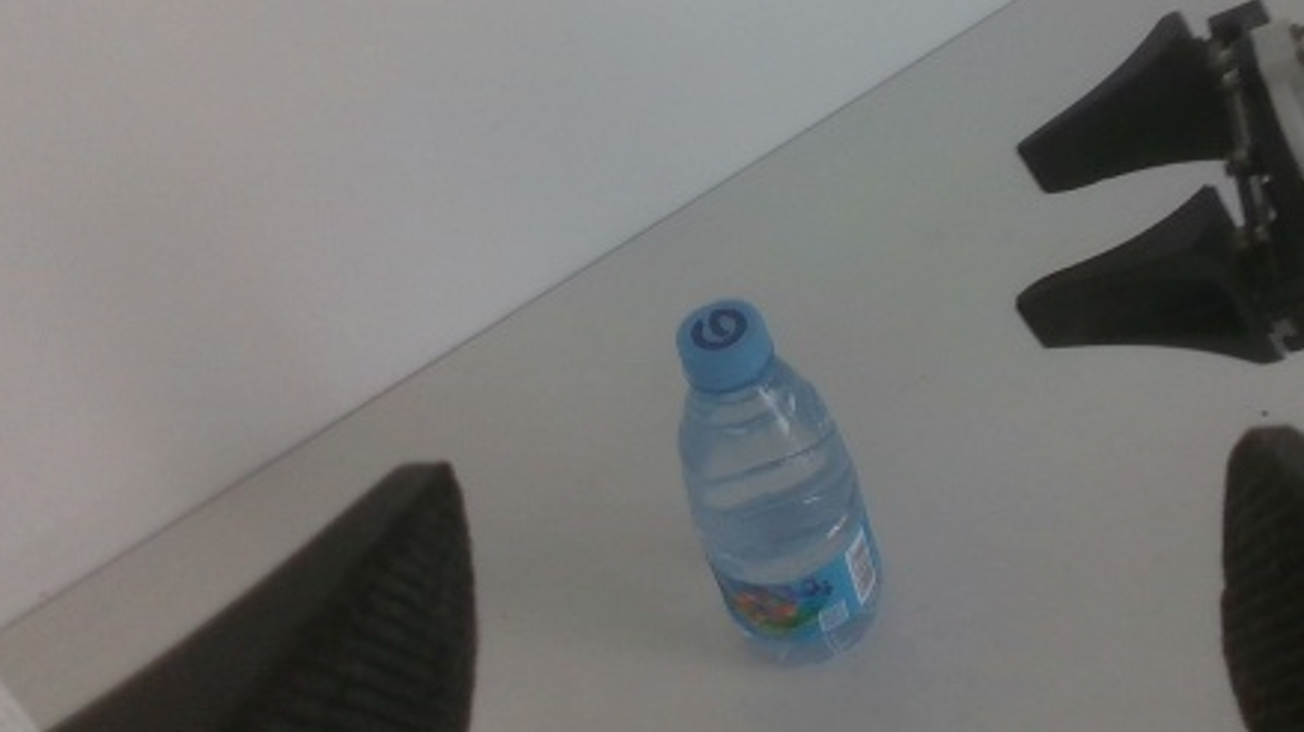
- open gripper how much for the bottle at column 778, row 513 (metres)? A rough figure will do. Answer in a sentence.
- The width of the bottle at column 778, row 513 is 0.06 m.
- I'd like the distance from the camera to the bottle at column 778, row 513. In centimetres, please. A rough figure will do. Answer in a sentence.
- The estimated depth of the bottle at column 778, row 513 from the camera is 48 cm.
